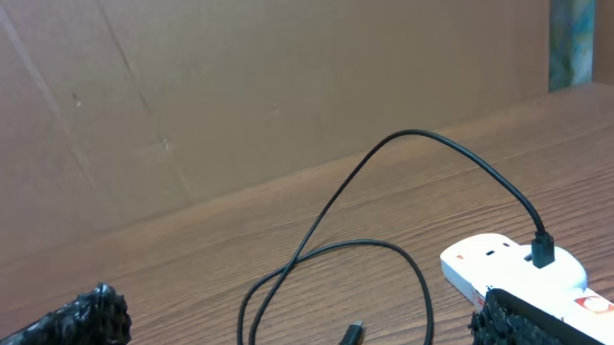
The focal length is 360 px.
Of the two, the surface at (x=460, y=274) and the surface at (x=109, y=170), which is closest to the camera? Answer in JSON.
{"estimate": "surface at (x=460, y=274)"}

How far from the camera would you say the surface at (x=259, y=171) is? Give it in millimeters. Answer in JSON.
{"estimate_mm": 638}

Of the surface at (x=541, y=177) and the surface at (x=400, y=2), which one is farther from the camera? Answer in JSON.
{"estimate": "surface at (x=400, y=2)"}

